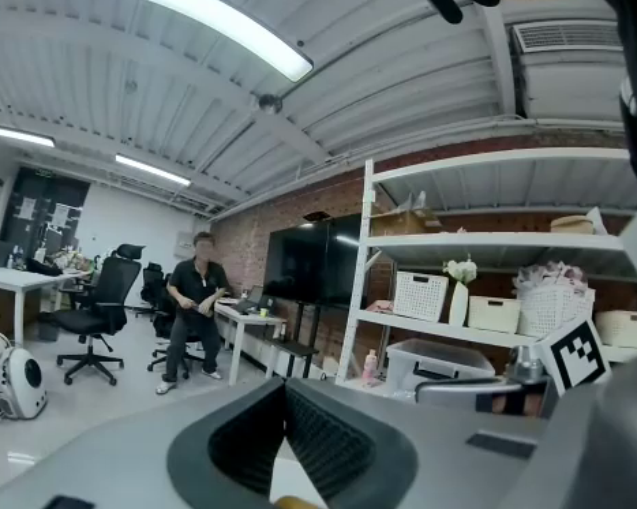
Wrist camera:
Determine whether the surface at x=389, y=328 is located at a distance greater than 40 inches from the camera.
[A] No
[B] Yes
[B] Yes
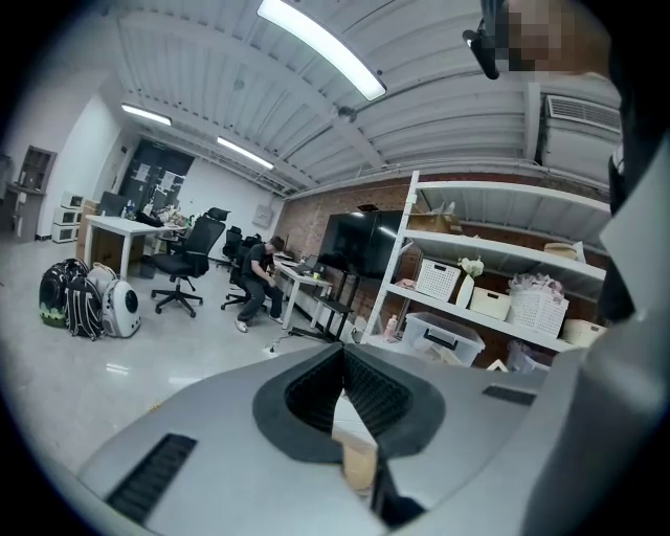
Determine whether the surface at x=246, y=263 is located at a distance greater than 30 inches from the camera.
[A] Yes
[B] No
[A] Yes
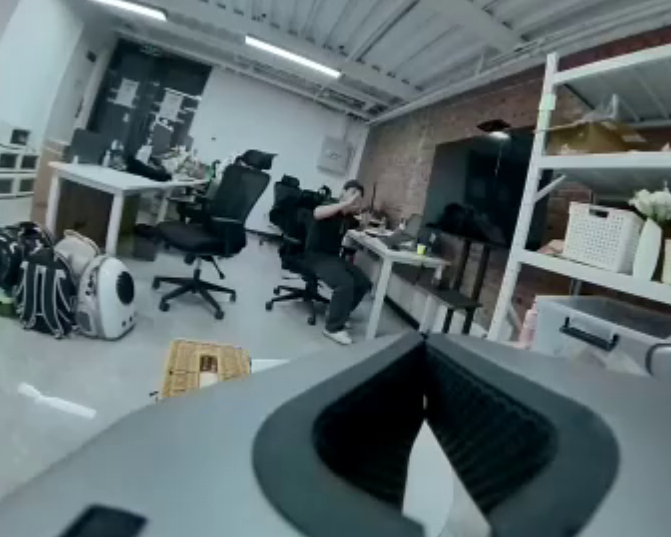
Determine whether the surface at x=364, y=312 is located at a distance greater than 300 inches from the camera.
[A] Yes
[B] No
[B] No
